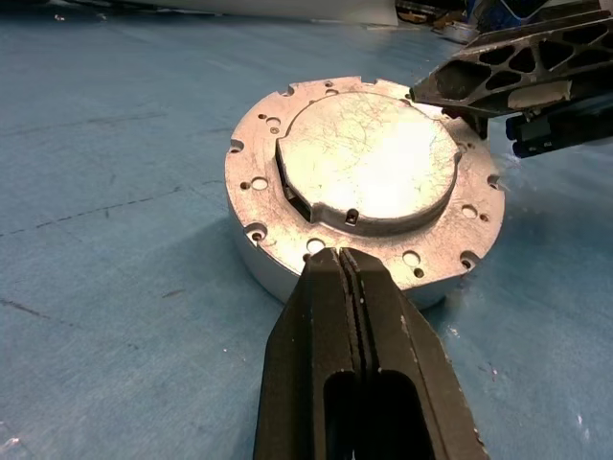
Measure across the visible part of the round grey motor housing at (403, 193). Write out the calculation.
Real span ≈ 9.4 cm
Edges: (225, 184), (503, 199)
Span in the image = √((503 − 225)² + (199 − 184)²) = 278 px
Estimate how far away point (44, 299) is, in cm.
11.1
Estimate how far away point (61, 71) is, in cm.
27.0
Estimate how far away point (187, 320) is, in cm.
11.4
